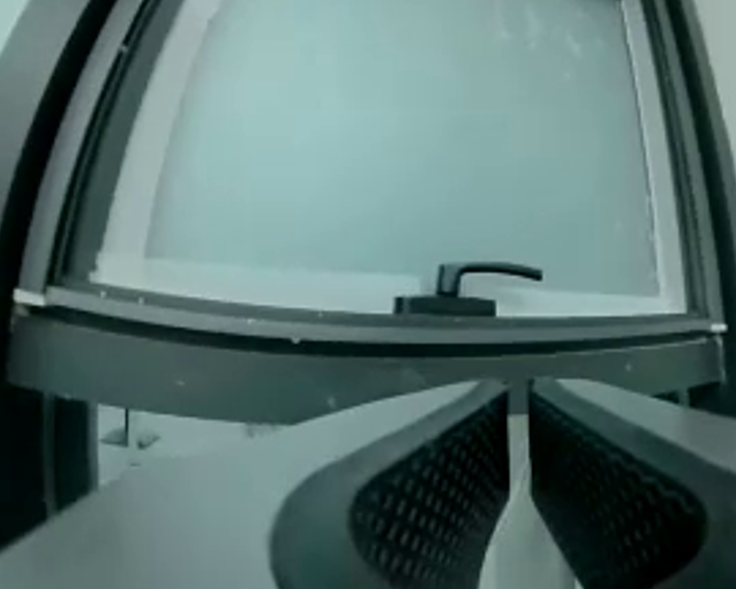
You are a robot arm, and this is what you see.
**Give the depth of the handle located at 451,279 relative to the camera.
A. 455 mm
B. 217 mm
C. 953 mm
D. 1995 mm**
A

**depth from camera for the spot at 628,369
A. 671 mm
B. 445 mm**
B

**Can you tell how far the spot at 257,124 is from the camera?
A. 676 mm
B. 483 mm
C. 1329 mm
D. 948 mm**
B

